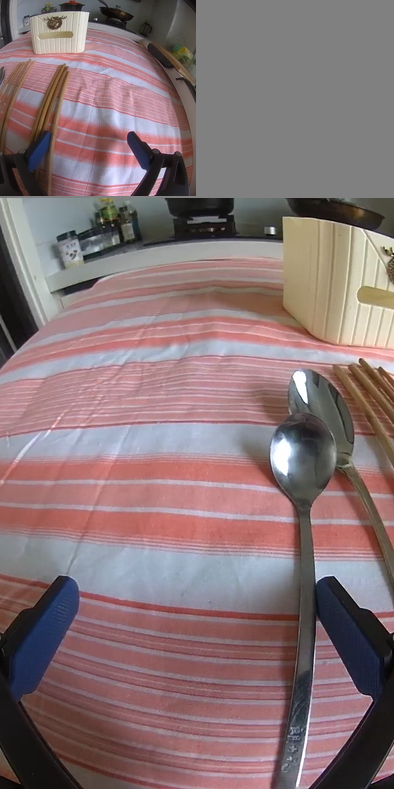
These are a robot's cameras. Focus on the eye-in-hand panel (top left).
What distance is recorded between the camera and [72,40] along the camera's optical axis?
20.2cm

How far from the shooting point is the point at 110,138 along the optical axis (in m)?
0.12

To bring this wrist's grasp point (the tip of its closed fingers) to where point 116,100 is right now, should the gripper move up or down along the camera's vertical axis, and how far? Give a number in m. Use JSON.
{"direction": "up", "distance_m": 0.041}

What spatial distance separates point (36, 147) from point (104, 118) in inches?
3.89

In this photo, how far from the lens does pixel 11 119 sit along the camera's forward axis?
9.4 centimetres

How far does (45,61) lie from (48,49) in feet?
0.16

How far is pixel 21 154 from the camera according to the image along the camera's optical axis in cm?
4.8

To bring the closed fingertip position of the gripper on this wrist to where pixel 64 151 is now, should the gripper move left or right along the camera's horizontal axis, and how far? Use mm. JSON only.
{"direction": "left", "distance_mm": 29}

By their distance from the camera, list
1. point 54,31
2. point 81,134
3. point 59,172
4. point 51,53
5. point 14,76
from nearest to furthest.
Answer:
1. point 59,172
2. point 81,134
3. point 14,76
4. point 54,31
5. point 51,53

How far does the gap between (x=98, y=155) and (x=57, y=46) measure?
26.3 centimetres

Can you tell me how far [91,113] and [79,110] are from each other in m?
0.02

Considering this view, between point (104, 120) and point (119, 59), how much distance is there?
201 mm

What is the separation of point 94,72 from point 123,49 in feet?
0.71

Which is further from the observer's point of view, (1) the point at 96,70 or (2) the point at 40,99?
(1) the point at 96,70

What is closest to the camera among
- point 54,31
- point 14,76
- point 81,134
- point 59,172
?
point 59,172

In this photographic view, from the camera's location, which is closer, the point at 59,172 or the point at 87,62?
the point at 59,172

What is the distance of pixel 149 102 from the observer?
6.91 inches

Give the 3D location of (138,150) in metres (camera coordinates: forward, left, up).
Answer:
(0.078, -0.043, -0.053)

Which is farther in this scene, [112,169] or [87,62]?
[87,62]

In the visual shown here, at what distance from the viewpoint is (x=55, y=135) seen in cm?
10.3

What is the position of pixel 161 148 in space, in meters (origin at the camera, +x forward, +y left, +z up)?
(0.117, -0.116, -0.086)

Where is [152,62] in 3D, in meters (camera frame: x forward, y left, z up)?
(0.350, -0.255, 0.166)

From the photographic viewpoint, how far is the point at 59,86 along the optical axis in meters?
0.15

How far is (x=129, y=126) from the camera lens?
0.13m

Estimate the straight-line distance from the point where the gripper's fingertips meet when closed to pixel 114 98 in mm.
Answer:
68

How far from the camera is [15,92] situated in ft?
0.40

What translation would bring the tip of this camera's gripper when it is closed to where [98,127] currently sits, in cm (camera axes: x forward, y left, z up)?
(-0.3, -1.1, 0.5)
